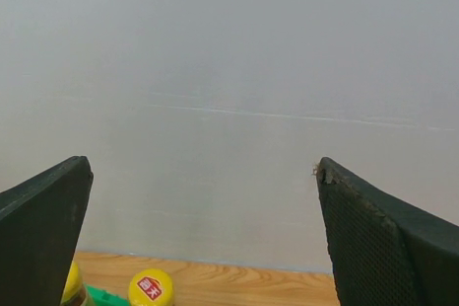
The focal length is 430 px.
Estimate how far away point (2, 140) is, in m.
0.432
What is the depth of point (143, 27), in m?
0.345
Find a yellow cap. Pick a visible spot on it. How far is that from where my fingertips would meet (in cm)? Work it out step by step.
Where the fingertips would meet: pixel (198, 167), depth: about 14.9 cm
Yellow cap: pixel (151, 284), depth: about 29.4 cm
Ahead = object depth - fingertip depth = 29.4 - 14.9 = 14.5 cm
Right of the fingertips: about -3.9 cm
Down from the fingertips: about 10.1 cm
Distance = sqrt(ahead^2 + right^2 + down^2) = sqrt(14.5^2 + (-3.9)^2 + 10.1^2) = 18.1 cm
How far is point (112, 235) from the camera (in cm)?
51.1
